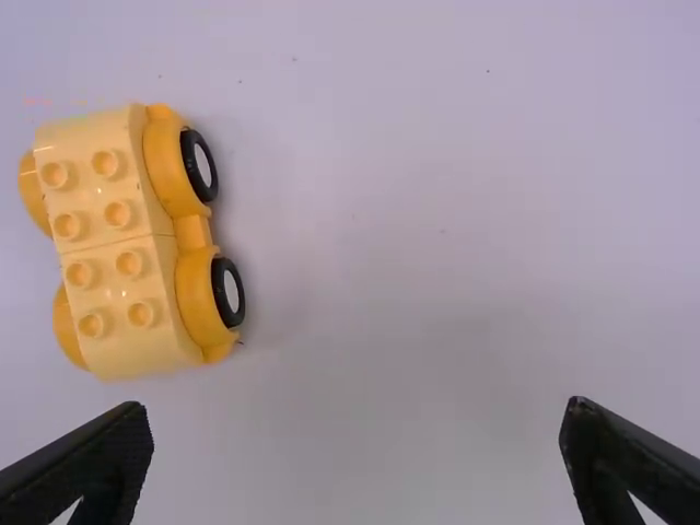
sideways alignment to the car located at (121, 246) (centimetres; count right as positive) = -7.3
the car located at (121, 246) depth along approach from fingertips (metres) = 0.053
